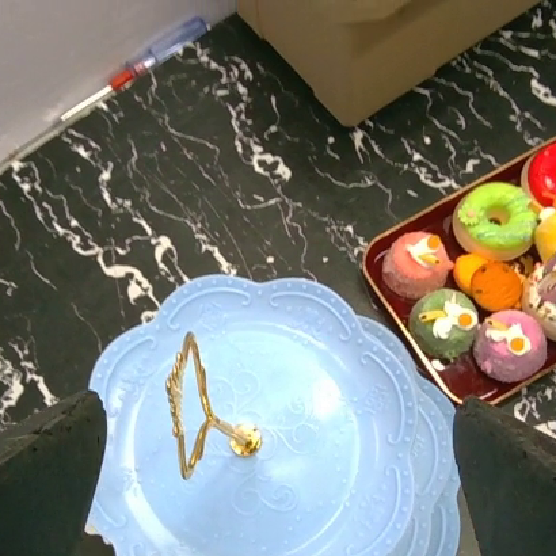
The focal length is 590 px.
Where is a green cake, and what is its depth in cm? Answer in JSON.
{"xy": [442, 318], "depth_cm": 45.4}
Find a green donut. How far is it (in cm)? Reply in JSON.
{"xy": [494, 209], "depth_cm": 49.4}
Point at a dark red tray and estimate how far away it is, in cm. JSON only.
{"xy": [463, 380], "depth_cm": 47.2}
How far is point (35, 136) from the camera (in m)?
0.593
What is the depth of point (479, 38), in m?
0.562
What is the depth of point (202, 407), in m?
0.270
